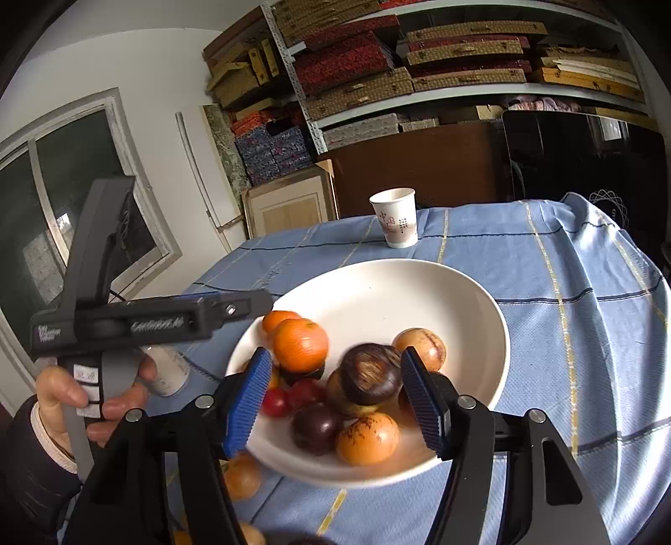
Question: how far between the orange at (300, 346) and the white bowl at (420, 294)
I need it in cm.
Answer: 15 cm

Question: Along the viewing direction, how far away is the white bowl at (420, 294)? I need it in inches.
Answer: 11 in

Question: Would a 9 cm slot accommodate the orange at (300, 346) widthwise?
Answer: yep

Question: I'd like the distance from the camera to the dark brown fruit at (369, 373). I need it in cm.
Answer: 15 cm

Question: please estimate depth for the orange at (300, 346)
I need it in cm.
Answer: 19 cm

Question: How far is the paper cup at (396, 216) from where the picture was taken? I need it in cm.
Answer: 37 cm

